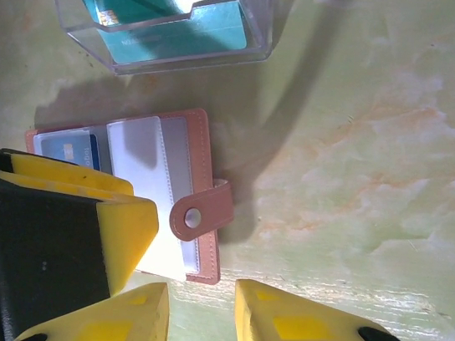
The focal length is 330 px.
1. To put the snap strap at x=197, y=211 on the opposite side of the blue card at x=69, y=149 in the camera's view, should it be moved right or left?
left
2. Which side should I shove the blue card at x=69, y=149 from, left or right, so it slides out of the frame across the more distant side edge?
left
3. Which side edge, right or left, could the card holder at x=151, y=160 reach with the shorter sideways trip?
left
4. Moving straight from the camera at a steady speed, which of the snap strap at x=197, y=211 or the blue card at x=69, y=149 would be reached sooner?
the snap strap
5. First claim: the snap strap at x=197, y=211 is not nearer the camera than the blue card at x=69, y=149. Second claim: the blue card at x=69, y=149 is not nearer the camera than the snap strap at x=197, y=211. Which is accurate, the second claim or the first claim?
the second claim
